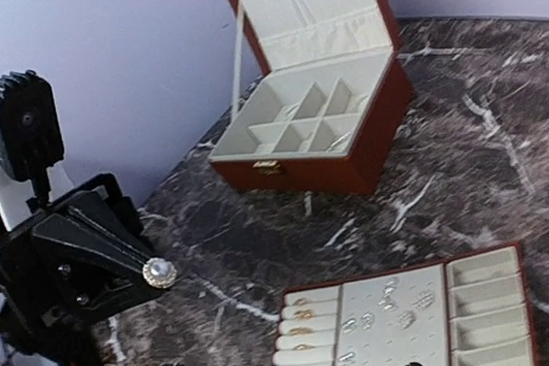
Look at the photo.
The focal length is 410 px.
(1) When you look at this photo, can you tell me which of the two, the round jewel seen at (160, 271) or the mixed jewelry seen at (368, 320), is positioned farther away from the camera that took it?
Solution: mixed jewelry
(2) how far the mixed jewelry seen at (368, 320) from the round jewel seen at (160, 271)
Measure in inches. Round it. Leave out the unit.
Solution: 8
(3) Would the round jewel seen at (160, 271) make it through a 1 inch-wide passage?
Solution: Yes.
